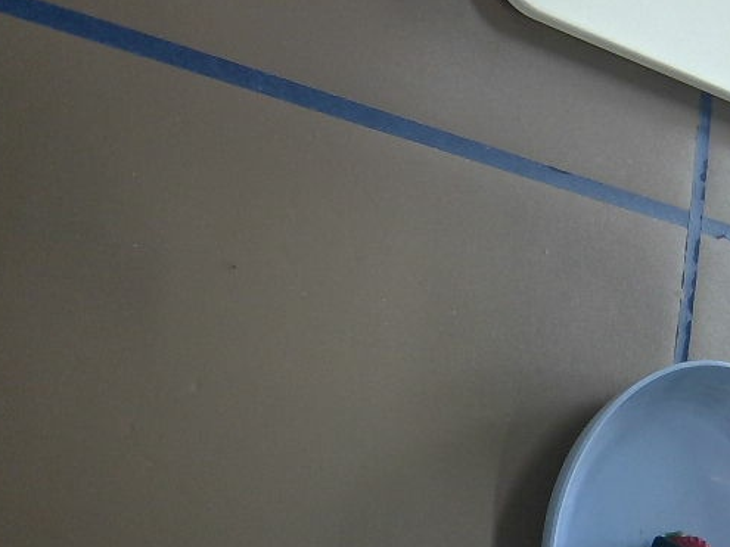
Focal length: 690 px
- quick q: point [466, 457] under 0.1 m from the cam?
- nope
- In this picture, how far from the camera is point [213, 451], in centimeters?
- 28.2 cm
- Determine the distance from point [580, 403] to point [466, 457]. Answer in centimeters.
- 7.2 cm
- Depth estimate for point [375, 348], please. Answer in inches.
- 12.3 in
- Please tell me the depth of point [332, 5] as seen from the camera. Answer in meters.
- 0.321 m
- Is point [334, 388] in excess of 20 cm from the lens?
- yep
